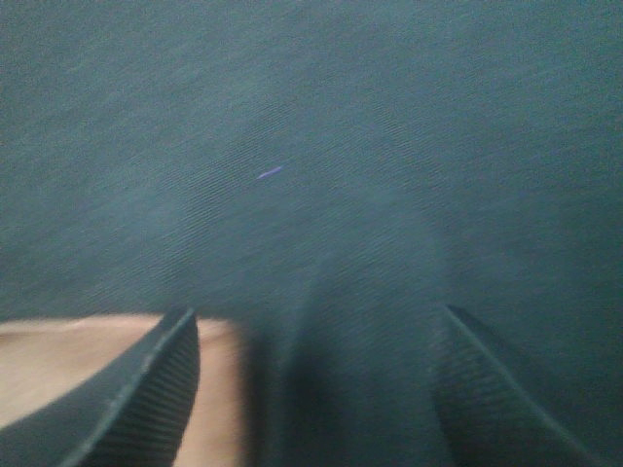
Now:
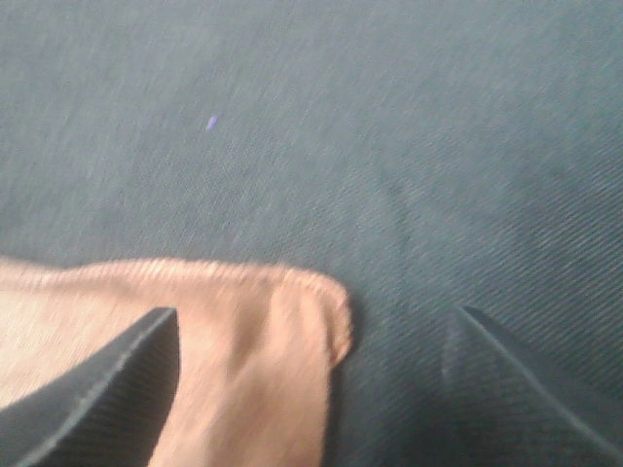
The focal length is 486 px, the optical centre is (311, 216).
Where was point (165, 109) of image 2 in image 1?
[223, 162]
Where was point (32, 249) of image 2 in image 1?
[108, 302]
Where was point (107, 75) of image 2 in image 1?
[168, 132]
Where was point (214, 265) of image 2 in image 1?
moved
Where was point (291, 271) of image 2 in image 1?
moved
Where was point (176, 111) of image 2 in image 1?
[233, 164]
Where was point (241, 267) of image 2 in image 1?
moved
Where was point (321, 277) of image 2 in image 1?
moved
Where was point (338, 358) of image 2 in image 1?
moved
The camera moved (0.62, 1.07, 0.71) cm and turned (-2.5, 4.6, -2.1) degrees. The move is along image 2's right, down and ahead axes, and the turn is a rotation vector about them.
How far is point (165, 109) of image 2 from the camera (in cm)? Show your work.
Same point in image 1: (223, 162)
Lens distortion: small
Corrected for the turn = (223, 162) rotated by (2.5, -4.6, 2.1) degrees = (184, 135)
Shift in y = 135 - 109 = 26 px
Pixels from centre = 135 - 216 = -81 px
Depth = (focal length * move down - pixels from centre * move ahead) / shift = (486 * 1.07 - (-81) * 0.71) / 26 = (520.02 - (-57.51)) / 26 = 577.53 / 26 = 22.2 cm
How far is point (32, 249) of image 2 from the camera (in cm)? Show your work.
Same point in image 1: (108, 302)
Lens distortion: small
Corrected for the turn = (108, 302) rotated by (2.5, -4.6, 2.1) degrees = (59, 275)
Shift in x = 59 - 32 = 27 px
Pixels from centre = 59 - 311 = -252 px
Depth = (focal length * move right - pixels from centre * move ahead) / shift = (486 * 0.62 - (-252) * 0.71) / 27 = (301.32 - (-178.92)) / 27 = 480.24 / 27 = 17.8 cm
